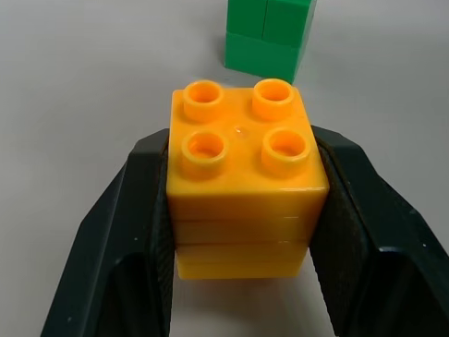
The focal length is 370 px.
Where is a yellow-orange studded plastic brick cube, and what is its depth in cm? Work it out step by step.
Location: (244, 161)
Edge pixels: (169, 149), (318, 153)
Apparent size = √((318 - 169)² + (153 - 149)²) = 149 px
Real size ≈ 3.2 cm
Depth = focal length × real size / apparent size = 370 × 3.2 / 149 = 7.9 cm
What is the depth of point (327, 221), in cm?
7.4
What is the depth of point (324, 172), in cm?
7.6
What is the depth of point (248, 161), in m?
0.076
